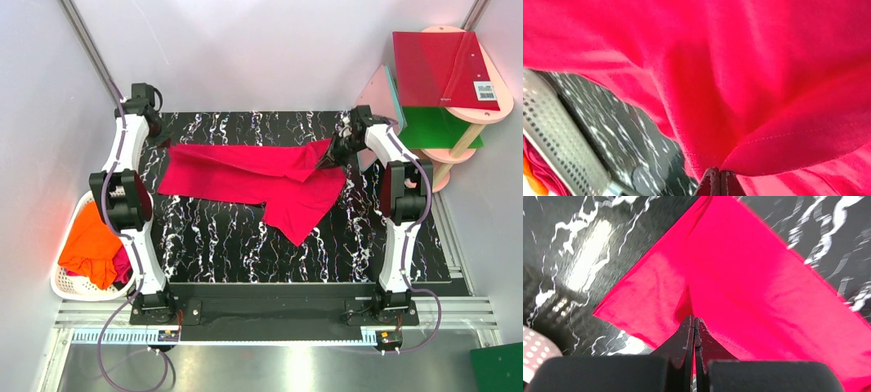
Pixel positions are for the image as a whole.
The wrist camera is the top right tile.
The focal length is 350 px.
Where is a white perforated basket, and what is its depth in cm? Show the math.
Location: (545, 127)
Edges: (530, 142), (567, 112)
Apparent size = √((567 - 530)² + (142 - 112)²) = 48 px
Actual size ≈ 8.4 cm
Distance from the camera = focal length · actual size / apparent size = 350 · 8.4 / 48 = 61.2 cm
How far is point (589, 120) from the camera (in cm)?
58.8
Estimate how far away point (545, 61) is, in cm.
30.3
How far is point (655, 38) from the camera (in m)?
0.245
